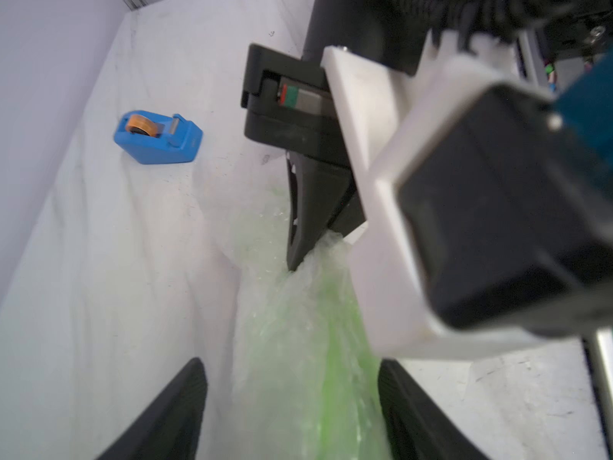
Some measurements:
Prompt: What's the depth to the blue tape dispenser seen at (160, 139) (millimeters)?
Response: ~358 mm

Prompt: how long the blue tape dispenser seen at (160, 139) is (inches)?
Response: ~4.7 in

